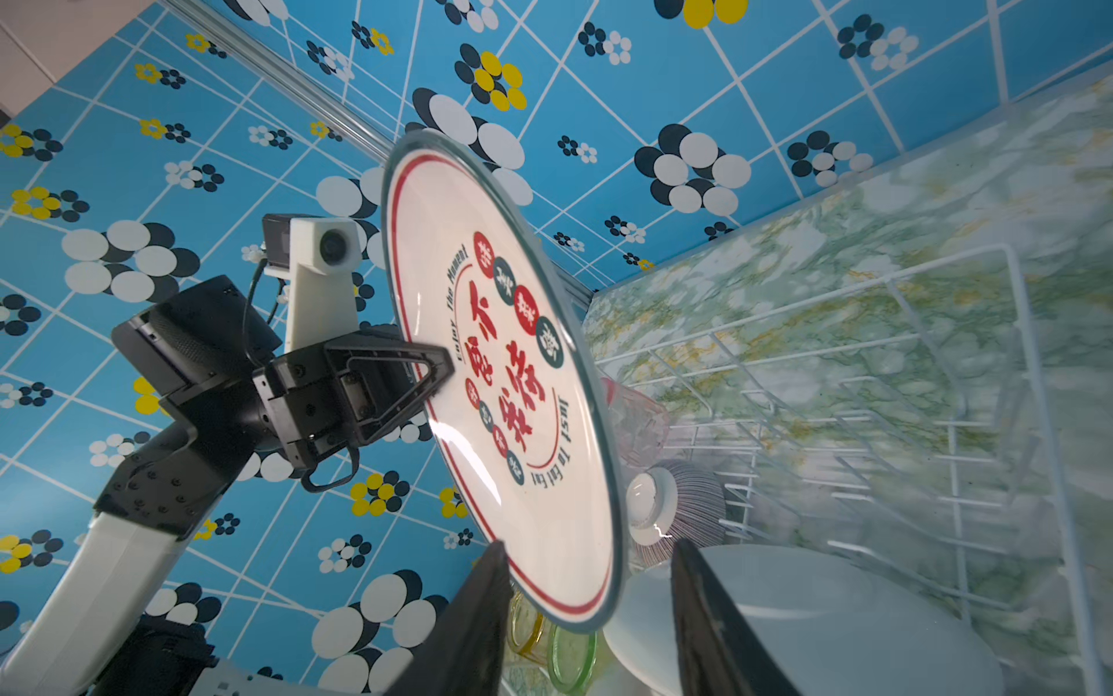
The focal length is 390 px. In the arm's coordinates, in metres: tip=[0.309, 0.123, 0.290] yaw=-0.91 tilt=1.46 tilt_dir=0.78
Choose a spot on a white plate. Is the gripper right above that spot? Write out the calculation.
White plate: pixel (855, 639)
Going straight down, the gripper lands at: (875, 687)
Error right in the picture ≈ -0.001 m
Error up in the picture ≈ 0.018 m
Picture right, in the arm's axes = (cos(yaw), sin(yaw)) = (cos(-0.91), sin(-0.91)) = (0.614, -0.790)
Picture up, in the arm's axes = (-sin(yaw), cos(yaw)) = (0.790, 0.614)
Move = error right · picture right + error up · picture up = -0.001 · (0.614, -0.790) + 0.018 · (0.790, 0.614) = (0.014, 0.012) m
Target = tip + move = (0.309, 0.123) + (0.014, 0.012) = (0.323, 0.135) m
Length of the move = √(0.014² + 0.012²) = 0.018 m
Lined up (within 0.02 m)? 0.018 < 0.02, so yes
